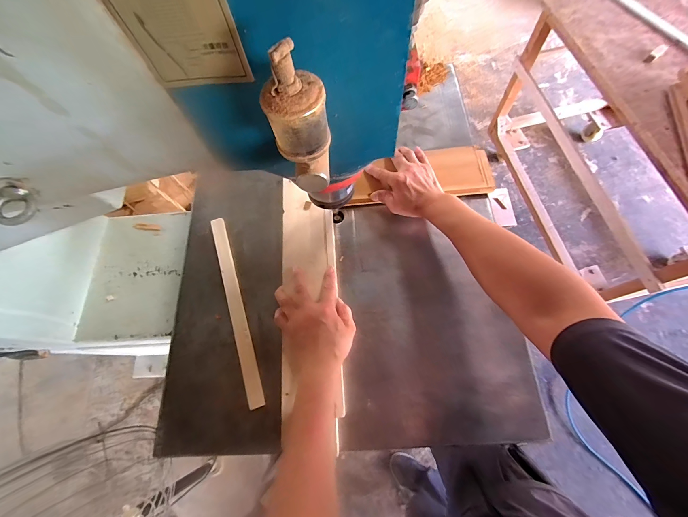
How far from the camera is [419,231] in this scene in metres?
0.56

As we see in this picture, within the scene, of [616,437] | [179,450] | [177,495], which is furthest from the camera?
[177,495]

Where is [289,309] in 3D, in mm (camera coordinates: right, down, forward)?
(-88, 82, 465)

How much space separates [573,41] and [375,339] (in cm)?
116.1

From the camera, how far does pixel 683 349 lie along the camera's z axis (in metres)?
1.30

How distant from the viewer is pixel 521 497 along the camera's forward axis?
469mm

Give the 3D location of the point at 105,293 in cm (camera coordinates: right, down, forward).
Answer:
(-67.1, 9.9, 81.9)

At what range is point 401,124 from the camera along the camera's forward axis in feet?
2.31

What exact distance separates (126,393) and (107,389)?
0.10m

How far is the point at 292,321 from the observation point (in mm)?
445

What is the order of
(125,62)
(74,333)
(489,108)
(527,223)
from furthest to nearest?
1. (489,108)
2. (527,223)
3. (74,333)
4. (125,62)

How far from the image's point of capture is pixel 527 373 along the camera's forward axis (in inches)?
17.98

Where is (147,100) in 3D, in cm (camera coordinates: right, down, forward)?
(-15.3, -12.3, 22.7)

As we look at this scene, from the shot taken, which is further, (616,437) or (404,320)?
(404,320)

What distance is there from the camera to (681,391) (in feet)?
0.71

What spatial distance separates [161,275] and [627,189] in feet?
7.48

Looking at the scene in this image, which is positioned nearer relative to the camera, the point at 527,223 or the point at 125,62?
the point at 125,62

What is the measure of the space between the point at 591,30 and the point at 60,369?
2497 millimetres

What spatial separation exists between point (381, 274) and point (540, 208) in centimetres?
117.7

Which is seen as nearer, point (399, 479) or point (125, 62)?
point (125, 62)

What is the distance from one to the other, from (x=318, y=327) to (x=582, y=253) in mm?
1574

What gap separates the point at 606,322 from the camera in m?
0.28

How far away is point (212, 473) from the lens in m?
1.17
